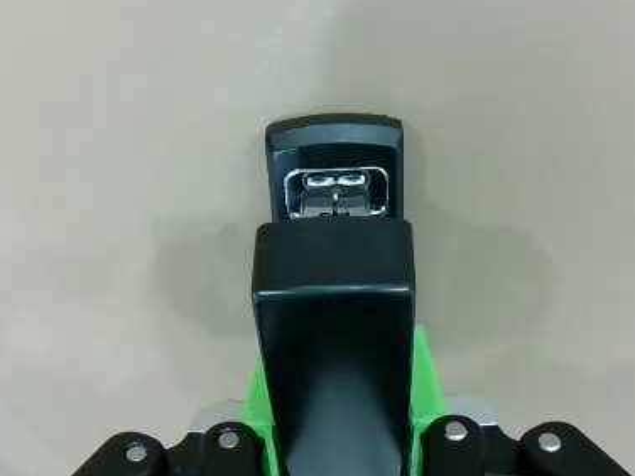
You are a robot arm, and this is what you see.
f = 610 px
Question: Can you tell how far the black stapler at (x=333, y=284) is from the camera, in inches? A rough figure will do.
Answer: 4in

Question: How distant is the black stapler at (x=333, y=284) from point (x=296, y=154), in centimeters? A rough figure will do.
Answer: 5cm

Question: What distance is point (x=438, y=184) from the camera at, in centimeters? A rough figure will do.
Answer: 15cm

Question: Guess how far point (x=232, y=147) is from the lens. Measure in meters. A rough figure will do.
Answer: 0.15m

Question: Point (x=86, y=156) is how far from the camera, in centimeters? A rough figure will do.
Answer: 15cm

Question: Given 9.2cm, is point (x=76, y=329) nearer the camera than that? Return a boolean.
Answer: false

